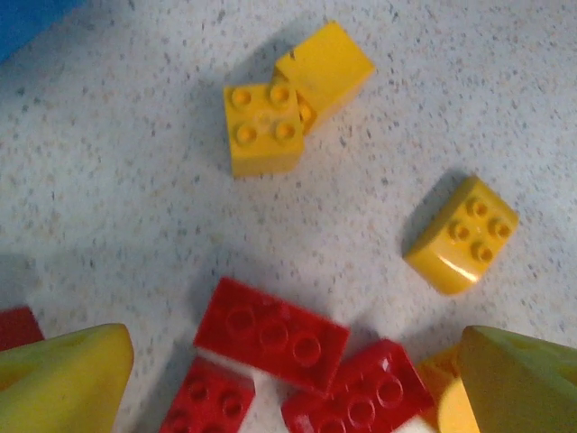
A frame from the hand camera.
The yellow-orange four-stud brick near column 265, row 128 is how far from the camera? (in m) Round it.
~0.15 meters
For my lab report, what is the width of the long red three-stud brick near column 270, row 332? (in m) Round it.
~0.03 meters
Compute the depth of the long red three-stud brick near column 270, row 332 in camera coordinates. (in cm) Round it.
~15 centimeters
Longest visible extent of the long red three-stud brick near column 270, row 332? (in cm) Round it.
~6 centimeters
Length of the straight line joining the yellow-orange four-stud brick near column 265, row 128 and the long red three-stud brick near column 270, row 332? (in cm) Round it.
~9 centimeters
